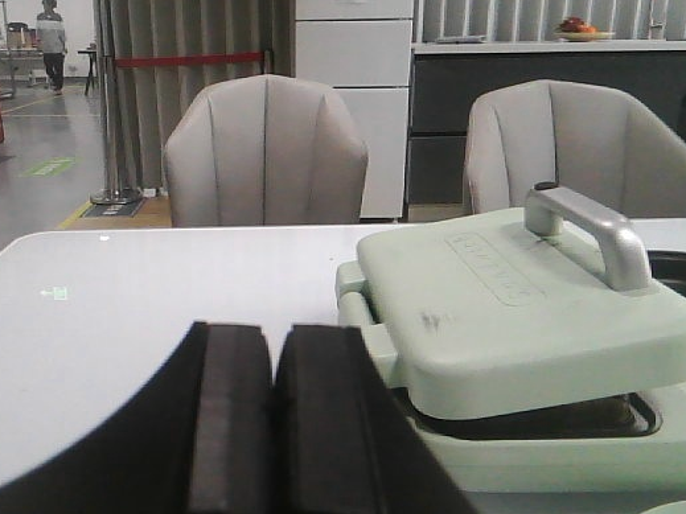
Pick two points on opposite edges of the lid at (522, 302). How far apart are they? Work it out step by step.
Physical size ≈ 15.5 cm
Edge pixels: (387, 328), (650, 278)
Size in the image = √((650 − 387)² + (328 − 278)²) = 268 px
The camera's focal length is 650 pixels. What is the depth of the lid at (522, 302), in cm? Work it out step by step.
Distance from the camera = focal length × physical size / size in the image = 650 × 15.5 / 268 = 37.6 cm
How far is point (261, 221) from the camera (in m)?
1.68
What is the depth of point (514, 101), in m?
1.38
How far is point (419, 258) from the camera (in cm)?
49.6
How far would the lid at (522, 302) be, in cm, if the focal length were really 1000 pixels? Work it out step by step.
Distance from the camera = focal length × physical size / size in the image = 1000 × 15.5 / 268 = 57.8 cm
